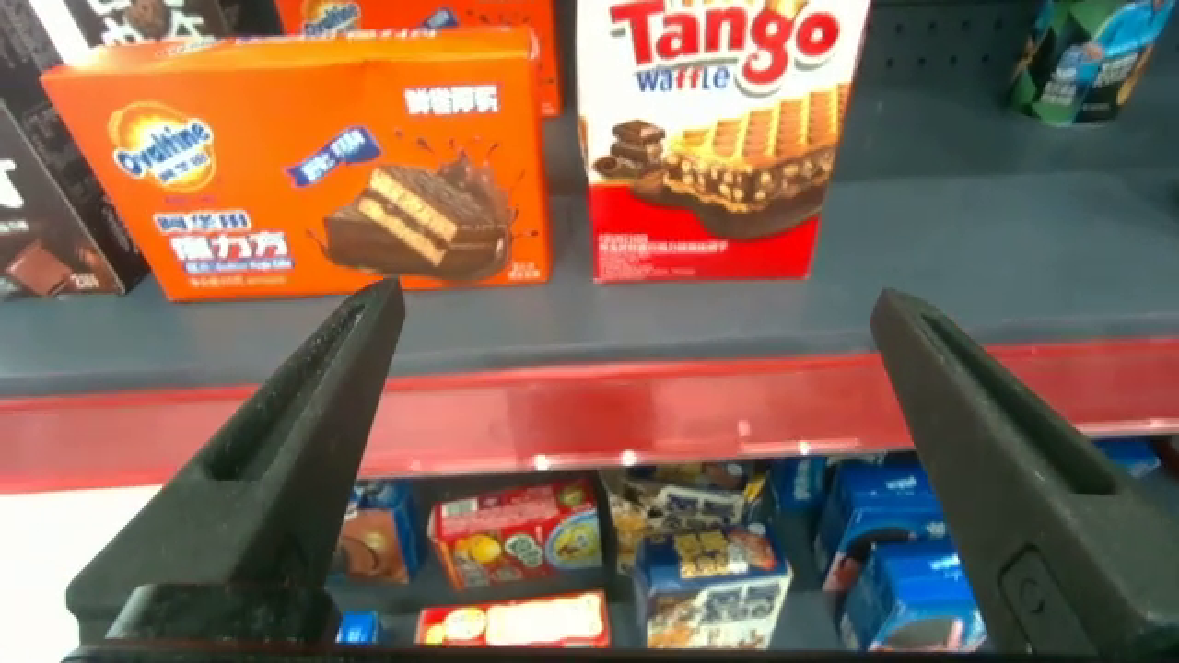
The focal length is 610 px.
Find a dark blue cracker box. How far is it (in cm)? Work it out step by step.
Location: (710, 571)
Edge pixels: (637, 600), (789, 583)
Apparent size = sqrt((789 - 637)^2 + (600 - 583)^2) = 153 px
Physical size ≈ 11.3 cm
Depth = focal length * physical size / apparent size = 610 * 11.3 / 153 = 45.1 cm
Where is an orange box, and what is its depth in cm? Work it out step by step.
Location: (317, 164)
Edge pixels: (97, 175), (541, 152)
Apparent size = sqrt((541 - 97)^2 + (175 - 152)^2) = 445 px
Physical size ≈ 18.0 cm
Depth = focal length * physical size / apparent size = 610 * 18.0 / 445 = 24.7 cm
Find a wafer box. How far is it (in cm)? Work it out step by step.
Location: (713, 76)
Edge pixels: (583, 140), (839, 140)
Apparent size = 839 - 583 = 256 px
Physical size ≈ 9.9 cm
Depth = focal length * physical size / apparent size = 610 * 9.9 / 256 = 23.6 cm
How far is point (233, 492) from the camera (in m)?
0.076
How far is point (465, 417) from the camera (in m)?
0.245
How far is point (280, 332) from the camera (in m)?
0.267
